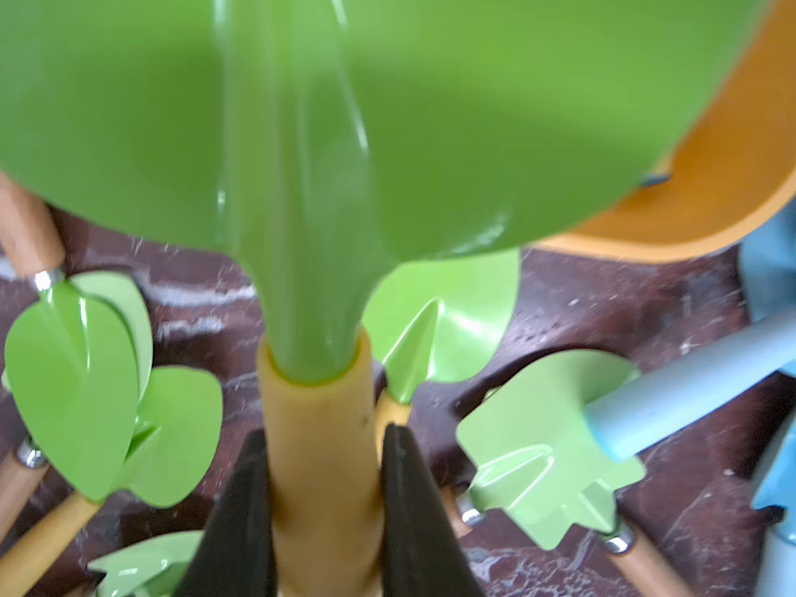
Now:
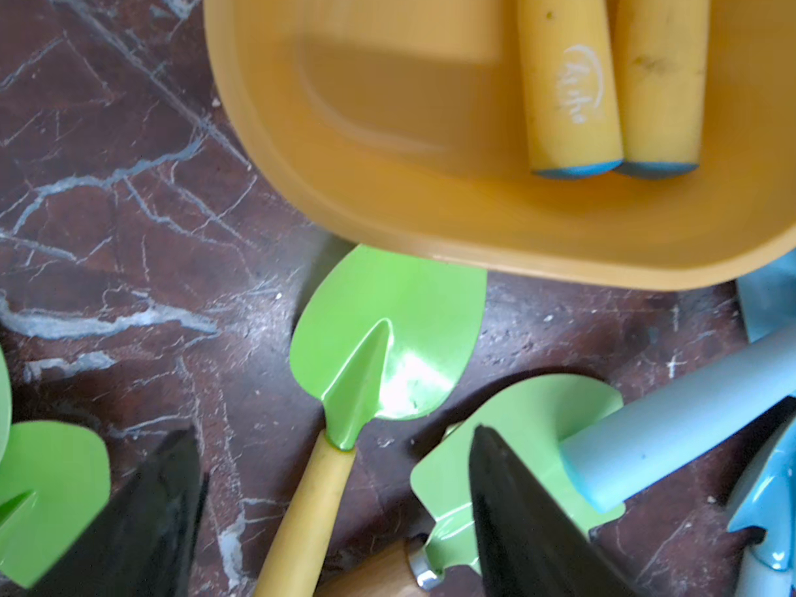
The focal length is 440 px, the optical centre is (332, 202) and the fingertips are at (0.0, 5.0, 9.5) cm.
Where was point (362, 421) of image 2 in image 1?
[416, 382]
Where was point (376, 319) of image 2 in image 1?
[430, 297]
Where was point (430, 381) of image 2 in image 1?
[472, 350]
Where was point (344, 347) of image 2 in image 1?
[403, 320]
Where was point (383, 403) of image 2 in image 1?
[433, 368]
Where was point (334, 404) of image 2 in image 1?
[394, 367]
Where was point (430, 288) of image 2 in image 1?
[474, 273]
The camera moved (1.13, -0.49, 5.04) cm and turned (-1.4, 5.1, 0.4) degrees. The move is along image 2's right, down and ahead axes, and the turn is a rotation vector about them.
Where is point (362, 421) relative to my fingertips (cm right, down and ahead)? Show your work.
Same point in image 1: (416, 382)
Lens distortion: small
Without the rotation = (416, 382) rotated by (1.4, -5.1, -0.4) degrees = (377, 367)
Shift in y = 367 - 421 = -54 px
Pixels from centre = 367 - 202 = 165 px
Depth = (focal length · move down - pixels from centre · move ahead) / shift = (440 · (-0.49) - 165 · 5.04) / (-54) = (-215.6 - 831.6) / (-54) = -1047.2 / (-54) = 19.4 cm
Right of the camera ≈ 1.3 cm
Down from the camera ≈ 9.0 cm
Offset = (right, down, depth) - fingertips = (1.3, 9.0, 19.4) - (0.0, 5.0, 9.5) = (1.3, 4.0, 9.9) cm
Would the fingertips close on that exact spot? no
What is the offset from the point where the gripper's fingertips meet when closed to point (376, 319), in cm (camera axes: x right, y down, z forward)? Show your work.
Same point in image 1: (430, 297)
Lens distortion: small
Without the rotation = (430, 297) rotated by (1.4, -5.1, -0.4) degrees = (390, 284)
Shift in y = 284 - 319 = -35 px
Pixels from centre = 284 - 202 = 82 px
Depth = (focal length · move down - pixels from centre · move ahead) / shift = (440 · (-0.49) - 82 · 5.04) / (-35) = (-215.6 - 413.28) / (-35) = -628.88 / (-35) = 18.0 cm
Right of the camera ≈ 1.8 cm
Down from the camera ≈ 4.5 cm
Offset = (right, down, depth) - fingertips = (1.8, 4.5, 18.0) - (0.0, 5.0, 9.5) = (1.8, -0.5, 8.5) cm
Would the fingertips close on that exact spot? no
